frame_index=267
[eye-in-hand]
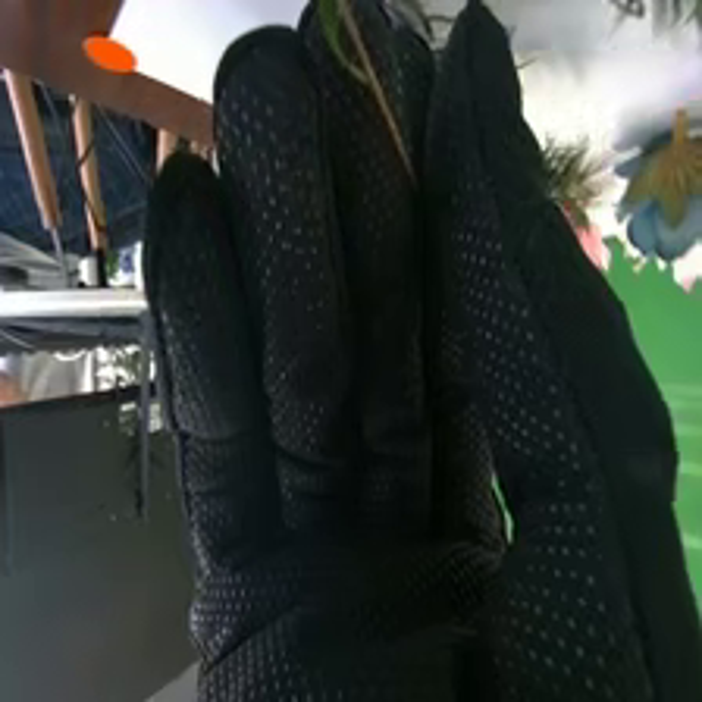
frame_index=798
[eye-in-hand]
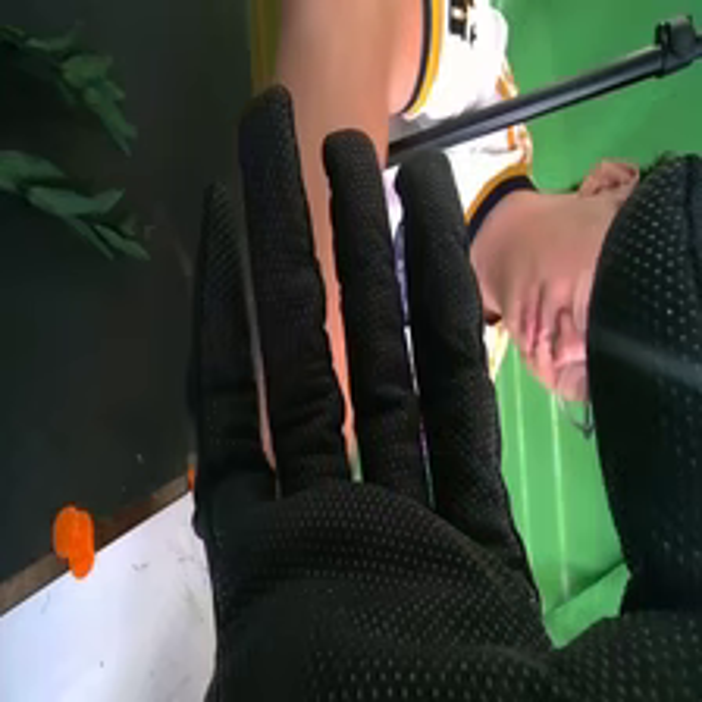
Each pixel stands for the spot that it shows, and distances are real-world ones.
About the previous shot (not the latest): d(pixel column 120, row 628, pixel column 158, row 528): 11.3cm
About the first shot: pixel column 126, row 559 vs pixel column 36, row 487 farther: pixel column 126, row 559
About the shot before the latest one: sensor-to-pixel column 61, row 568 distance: 59.1cm
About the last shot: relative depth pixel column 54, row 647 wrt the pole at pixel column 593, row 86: -26.7cm
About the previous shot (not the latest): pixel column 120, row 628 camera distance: 65.5cm
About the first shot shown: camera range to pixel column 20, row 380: 59.0cm
